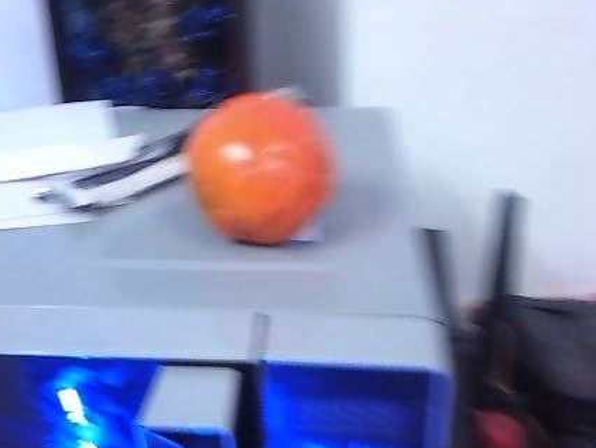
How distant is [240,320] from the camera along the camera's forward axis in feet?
0.94

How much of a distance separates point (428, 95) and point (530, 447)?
33.9 cm

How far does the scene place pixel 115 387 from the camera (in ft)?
0.91

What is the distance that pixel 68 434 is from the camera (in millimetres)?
293

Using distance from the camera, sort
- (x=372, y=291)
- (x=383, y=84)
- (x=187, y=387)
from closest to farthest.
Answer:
1. (x=187, y=387)
2. (x=372, y=291)
3. (x=383, y=84)

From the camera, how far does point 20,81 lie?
87.5 cm

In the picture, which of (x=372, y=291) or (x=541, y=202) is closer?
(x=372, y=291)

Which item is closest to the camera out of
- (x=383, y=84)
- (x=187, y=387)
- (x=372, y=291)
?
(x=187, y=387)

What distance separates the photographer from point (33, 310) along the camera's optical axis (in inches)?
11.63

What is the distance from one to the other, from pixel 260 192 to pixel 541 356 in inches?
13.08

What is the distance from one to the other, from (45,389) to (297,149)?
0.16 m

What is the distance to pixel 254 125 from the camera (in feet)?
1.00

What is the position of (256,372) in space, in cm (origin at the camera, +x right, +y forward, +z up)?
(-1.8, 26.9, -6.2)

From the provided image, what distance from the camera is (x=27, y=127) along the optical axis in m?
0.50

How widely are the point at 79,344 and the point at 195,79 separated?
0.47 metres

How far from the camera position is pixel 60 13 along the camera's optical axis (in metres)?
0.69

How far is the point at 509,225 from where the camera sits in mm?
471

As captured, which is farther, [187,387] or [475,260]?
[475,260]

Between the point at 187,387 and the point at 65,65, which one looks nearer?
the point at 187,387

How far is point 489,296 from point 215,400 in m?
0.29

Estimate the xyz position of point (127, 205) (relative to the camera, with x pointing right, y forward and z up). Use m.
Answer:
(-0.103, 0.385, 0.011)

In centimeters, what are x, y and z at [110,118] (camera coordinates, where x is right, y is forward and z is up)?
(-15.3, 52.0, 8.7)

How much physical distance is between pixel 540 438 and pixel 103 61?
56.8 cm
